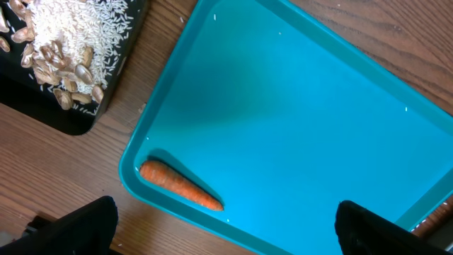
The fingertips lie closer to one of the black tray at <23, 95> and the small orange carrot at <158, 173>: the small orange carrot.
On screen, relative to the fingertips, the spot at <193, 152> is higher.
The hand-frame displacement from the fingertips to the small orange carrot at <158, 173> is 8.5 cm to the left, 10.5 cm down and 16.0 cm forward.
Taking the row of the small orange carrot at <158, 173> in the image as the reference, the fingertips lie below it.
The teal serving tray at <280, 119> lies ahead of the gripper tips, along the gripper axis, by 19.5 cm.
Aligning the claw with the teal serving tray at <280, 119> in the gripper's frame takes 6.8 cm to the right and 4.6 cm down.
